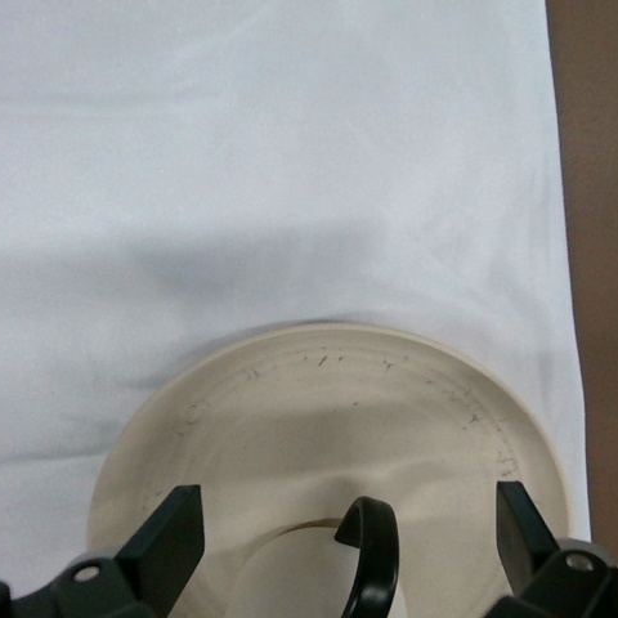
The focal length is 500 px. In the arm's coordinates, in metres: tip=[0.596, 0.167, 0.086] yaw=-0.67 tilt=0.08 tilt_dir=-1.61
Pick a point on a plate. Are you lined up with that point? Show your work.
Plate: at (298, 421)
Going straight down, the gripper lands at: (351, 402)
Gap right in the picture ~ -0.027 m
Gap up in the picture ~ -0.010 m
Picture right, in the arm's axes = (cos(yaw), sin(yaw)) = (cos(-0.67), sin(-0.67)) = (0.784, -0.621)
Picture up, in the arm's axes = (-sin(yaw), cos(yaw)) = (0.621, 0.784)
Move = gap right * picture right + gap up * picture up = -0.027 * (0.784, -0.621) + (-0.010) * (0.621, 0.784) = (-0.027, 0.009) m
Goal = tip + move = (0.596, 0.167) + (-0.027, 0.009) = (0.569, 0.176) m
Distance to move = sqrt((-0.027)**2 + 0.009**2) = 0.028 m
Lined up (within 0.02 m)? 0.028 >= 0.02, so no
